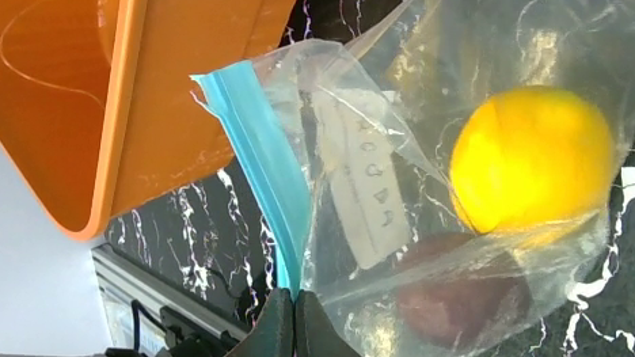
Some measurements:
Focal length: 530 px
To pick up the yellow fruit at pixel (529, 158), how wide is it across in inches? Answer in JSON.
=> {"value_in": 2.7}
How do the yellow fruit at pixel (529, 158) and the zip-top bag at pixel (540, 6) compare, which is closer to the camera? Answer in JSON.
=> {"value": "yellow fruit"}
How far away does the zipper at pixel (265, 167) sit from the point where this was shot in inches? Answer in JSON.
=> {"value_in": 5.5}
